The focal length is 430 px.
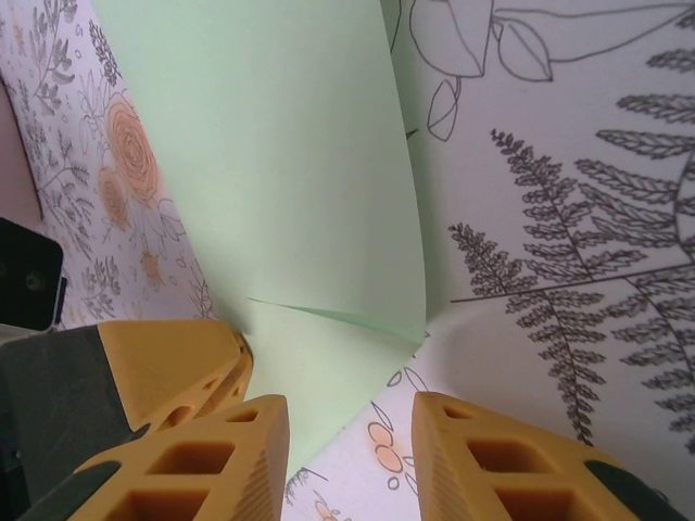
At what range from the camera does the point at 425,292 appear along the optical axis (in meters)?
0.093

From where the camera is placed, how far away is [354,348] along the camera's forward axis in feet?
0.380

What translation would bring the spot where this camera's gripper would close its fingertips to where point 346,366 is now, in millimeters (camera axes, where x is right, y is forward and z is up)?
(-1, 27, 4)

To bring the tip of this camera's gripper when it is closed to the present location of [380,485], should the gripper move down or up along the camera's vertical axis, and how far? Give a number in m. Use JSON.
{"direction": "down", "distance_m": 0.035}

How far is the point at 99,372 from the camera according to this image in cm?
11.8

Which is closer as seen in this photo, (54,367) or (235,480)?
(235,480)

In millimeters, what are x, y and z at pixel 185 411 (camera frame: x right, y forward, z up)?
(-51, 133, -47)

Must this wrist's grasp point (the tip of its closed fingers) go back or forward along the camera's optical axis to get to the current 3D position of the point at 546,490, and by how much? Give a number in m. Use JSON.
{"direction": "back", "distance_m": 0.035}

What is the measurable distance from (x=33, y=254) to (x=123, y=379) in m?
0.103

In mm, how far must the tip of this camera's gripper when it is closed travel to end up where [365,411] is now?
31

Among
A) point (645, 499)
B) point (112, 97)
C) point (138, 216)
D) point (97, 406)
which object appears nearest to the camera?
point (645, 499)

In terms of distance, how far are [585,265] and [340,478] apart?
0.373ft

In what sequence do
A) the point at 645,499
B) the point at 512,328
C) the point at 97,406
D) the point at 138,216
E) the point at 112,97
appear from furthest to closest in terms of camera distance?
the point at 138,216 > the point at 112,97 > the point at 97,406 > the point at 512,328 > the point at 645,499

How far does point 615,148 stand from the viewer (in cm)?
6.1

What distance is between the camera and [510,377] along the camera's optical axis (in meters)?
0.086

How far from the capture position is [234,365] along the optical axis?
0.462 feet

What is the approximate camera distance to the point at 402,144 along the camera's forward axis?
85mm

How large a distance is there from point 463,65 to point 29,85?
0.822 ft

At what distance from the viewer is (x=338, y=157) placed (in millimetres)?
97

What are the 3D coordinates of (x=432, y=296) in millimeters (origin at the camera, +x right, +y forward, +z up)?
(18, 92, -8)

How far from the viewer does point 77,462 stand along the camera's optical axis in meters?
0.110

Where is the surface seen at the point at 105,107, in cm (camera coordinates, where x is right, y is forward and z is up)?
(-9.8, 17.1, 6.1)

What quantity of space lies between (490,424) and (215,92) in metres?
0.107

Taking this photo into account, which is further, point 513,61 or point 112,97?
point 112,97

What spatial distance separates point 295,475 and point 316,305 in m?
0.088

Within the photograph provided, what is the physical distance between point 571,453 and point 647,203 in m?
0.039

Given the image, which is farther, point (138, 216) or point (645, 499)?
point (138, 216)
